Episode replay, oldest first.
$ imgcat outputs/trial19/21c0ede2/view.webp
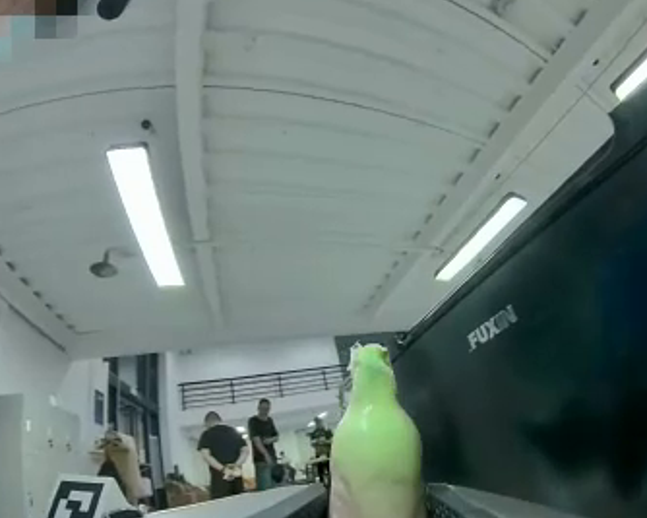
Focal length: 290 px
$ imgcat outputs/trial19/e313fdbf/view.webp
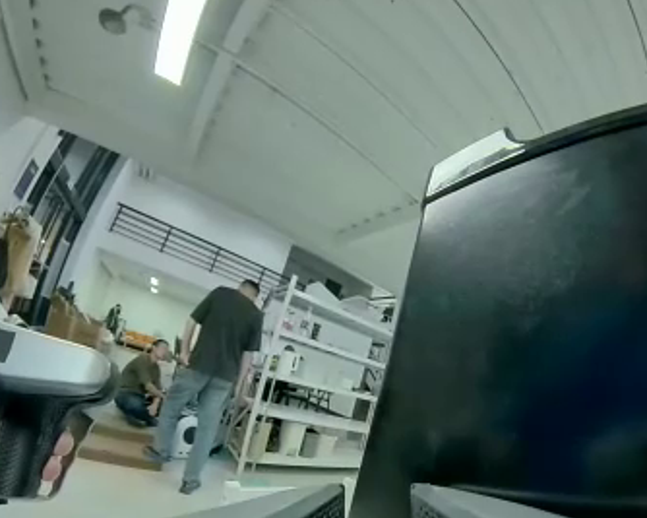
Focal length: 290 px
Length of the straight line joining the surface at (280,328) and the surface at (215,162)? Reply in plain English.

About 187 cm, straight-line.

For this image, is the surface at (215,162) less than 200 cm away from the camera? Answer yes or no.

no

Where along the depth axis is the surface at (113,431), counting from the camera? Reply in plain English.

Roughly 199 cm from the viewpoint.

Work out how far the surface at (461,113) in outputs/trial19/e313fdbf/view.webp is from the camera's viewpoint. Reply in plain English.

About 179 cm from the camera.

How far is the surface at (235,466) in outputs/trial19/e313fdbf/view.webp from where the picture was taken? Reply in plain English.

I'd estimate 244 cm.

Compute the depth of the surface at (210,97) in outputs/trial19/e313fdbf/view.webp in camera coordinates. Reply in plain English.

213 cm from the camera.

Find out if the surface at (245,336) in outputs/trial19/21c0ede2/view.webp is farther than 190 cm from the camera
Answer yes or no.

yes

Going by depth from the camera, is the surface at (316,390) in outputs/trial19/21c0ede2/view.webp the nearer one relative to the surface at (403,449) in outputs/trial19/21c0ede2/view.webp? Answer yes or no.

no

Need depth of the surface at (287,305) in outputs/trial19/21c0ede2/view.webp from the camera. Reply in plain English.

Roughly 358 cm from the viewpoint.

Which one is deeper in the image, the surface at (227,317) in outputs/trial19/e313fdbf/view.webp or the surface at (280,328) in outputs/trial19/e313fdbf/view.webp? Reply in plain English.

It's the surface at (280,328) in outputs/trial19/e313fdbf/view.webp.

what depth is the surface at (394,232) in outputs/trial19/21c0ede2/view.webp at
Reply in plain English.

Estimated at 277 cm.

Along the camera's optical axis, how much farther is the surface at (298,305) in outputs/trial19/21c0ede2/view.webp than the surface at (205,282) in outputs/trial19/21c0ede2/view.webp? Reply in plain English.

It's 102 cm farther away.

